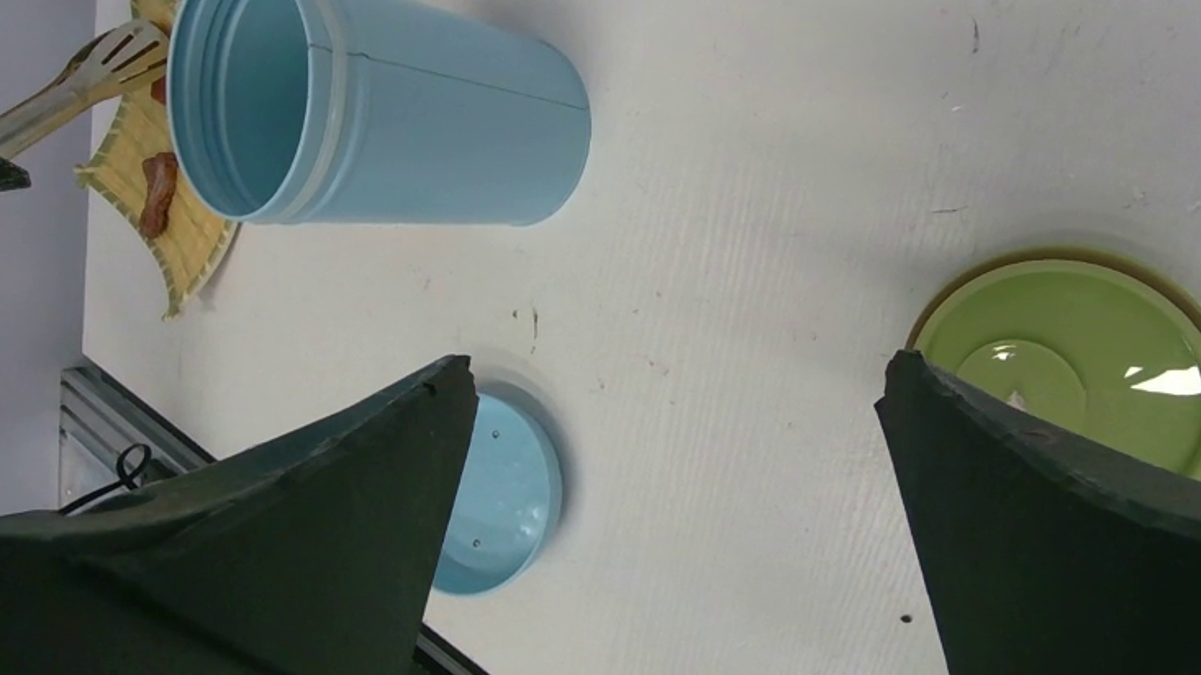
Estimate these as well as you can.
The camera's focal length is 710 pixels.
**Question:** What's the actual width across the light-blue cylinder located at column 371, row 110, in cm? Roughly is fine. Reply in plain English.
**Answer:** In reality, the light-blue cylinder located at column 371, row 110 is 10 cm wide.

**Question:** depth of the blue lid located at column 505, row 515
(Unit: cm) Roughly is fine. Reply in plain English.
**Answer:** The camera is separated from the blue lid located at column 505, row 515 by 41 cm.

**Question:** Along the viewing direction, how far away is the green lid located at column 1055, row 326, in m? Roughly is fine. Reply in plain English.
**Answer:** The distance between the lens and the green lid located at column 1055, row 326 is 0.26 m.

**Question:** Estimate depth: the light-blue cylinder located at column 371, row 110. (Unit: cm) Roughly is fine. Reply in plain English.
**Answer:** Looking through the camera, the light-blue cylinder located at column 371, row 110 is about 26 cm away.

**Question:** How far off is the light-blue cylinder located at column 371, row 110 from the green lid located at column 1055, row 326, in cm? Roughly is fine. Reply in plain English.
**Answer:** The straight-line distance between the green lid located at column 1055, row 326 and the light-blue cylinder located at column 371, row 110 is 27 cm.

